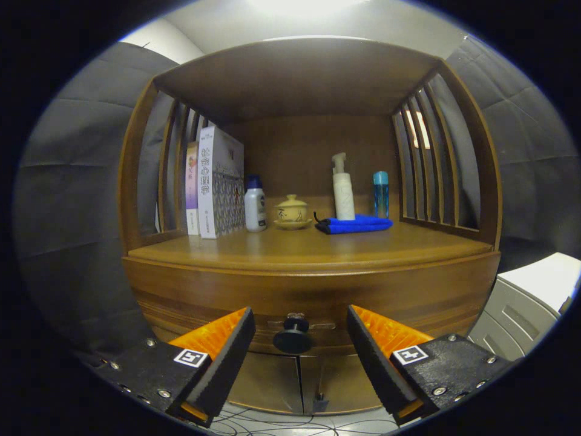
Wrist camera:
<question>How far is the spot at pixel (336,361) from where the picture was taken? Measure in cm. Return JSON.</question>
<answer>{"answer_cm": 17.5}</answer>
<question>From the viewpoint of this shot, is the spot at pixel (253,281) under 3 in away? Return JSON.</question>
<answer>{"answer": false}</answer>
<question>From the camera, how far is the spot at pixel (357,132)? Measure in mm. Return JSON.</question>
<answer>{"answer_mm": 499}</answer>
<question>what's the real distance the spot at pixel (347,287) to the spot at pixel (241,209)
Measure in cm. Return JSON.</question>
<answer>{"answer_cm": 36.3}</answer>
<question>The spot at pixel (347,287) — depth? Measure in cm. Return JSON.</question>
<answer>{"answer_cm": 18.1}</answer>
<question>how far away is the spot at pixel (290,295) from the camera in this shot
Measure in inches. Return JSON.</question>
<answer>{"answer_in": 7.4}</answer>
